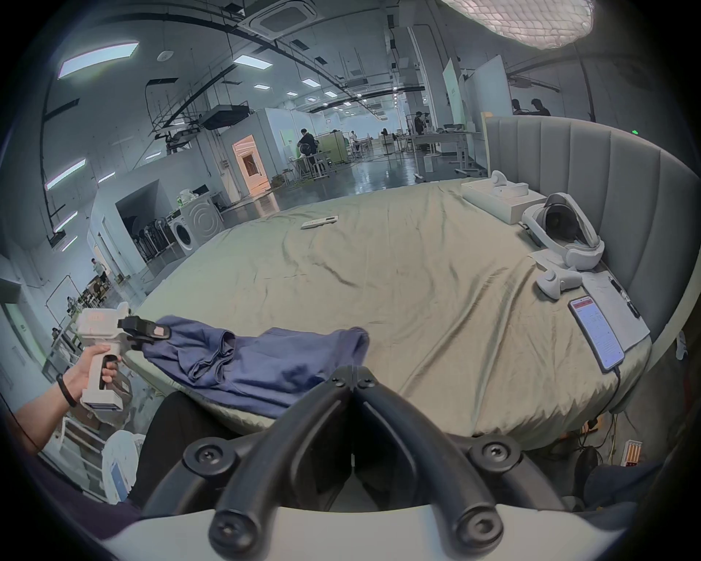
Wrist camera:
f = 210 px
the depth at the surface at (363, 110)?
Around 5.3 metres
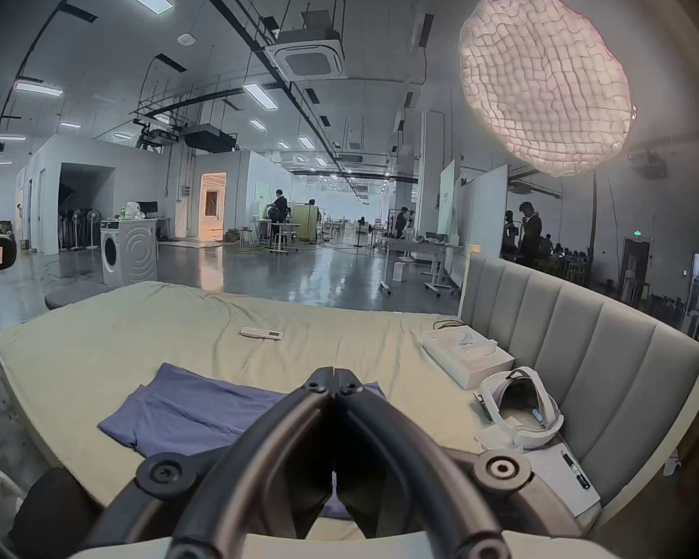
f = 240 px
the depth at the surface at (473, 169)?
Around 5.7 metres
